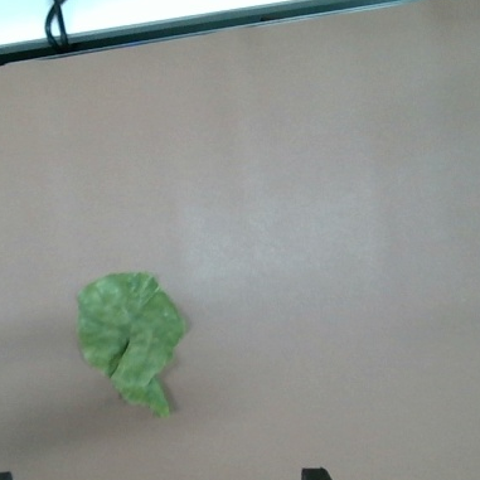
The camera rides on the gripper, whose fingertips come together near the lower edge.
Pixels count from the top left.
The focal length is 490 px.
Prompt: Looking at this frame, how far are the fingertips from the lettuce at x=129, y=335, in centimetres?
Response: Around 32.4 centimeters, I'd say.

